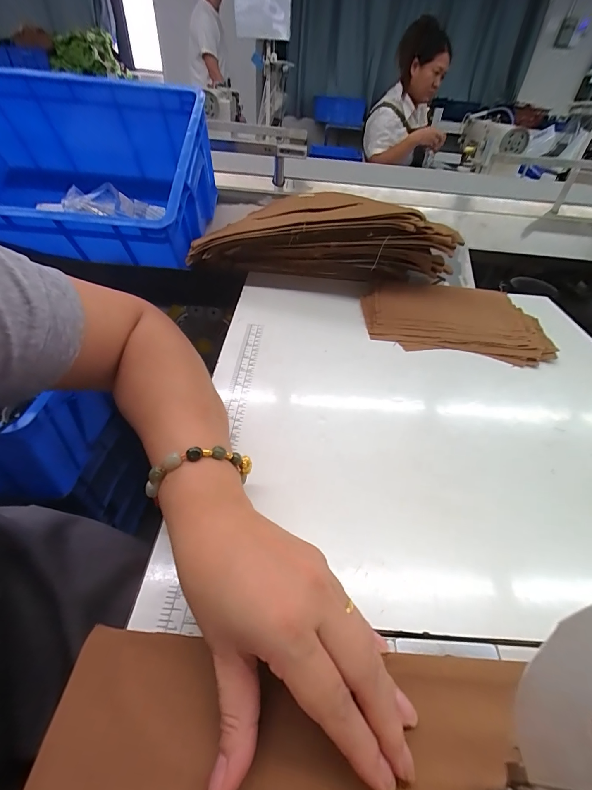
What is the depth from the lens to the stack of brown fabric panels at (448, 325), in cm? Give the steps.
Opposite edges: (362, 314), (551, 340)
Real span across the line of sight ≈ 28.4 cm
Apparent span = sqrt((551 - 362)^2 + (340 - 314)^2) = 191 px
Focal length ≈ 330 px
Distance = focal length * real span / apparent span = 330 * 28.4 / 191 = 49.1 cm
